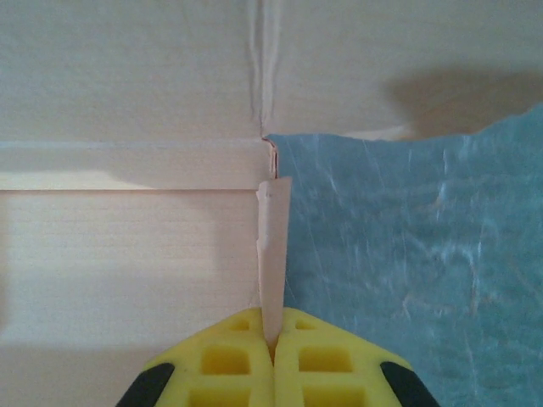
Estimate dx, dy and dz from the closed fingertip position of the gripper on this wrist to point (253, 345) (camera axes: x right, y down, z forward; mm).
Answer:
(-5, -4, -22)

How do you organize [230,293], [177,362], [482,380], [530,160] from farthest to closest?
[530,160] → [482,380] → [230,293] → [177,362]

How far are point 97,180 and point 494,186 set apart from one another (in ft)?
0.571

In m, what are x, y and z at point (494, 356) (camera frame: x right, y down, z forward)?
(0.093, 0.066, 0.139)

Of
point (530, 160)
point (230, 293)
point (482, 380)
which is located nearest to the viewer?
point (230, 293)

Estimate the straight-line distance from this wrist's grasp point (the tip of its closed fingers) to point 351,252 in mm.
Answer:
69

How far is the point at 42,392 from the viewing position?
90mm

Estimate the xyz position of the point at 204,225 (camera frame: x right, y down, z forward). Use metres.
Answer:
(-0.019, 0.007, 0.091)

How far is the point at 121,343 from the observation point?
0.293ft

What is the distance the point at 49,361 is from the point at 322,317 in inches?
3.86

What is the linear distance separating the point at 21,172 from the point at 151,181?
3.6 cm

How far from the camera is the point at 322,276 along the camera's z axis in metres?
0.148

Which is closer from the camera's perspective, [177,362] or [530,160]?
[177,362]

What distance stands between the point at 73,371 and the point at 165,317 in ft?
0.095

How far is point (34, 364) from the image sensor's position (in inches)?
3.52

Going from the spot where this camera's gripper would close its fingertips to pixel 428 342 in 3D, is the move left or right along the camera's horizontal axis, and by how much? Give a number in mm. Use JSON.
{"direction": "right", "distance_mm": 65}

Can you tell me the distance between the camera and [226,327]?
0.079 metres

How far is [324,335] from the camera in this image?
7.5 cm

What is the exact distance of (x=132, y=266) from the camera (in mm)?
91

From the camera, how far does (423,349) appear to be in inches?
5.49

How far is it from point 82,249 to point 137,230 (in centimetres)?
1.6

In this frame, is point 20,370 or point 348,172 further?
point 348,172

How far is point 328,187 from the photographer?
6.36 inches

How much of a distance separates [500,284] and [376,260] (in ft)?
0.186

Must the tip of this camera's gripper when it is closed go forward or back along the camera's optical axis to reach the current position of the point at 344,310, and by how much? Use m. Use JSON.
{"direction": "forward", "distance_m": 0.050}

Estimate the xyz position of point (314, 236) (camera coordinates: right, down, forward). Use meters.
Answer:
(0.018, 0.017, 0.154)

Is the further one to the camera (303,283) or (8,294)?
(303,283)
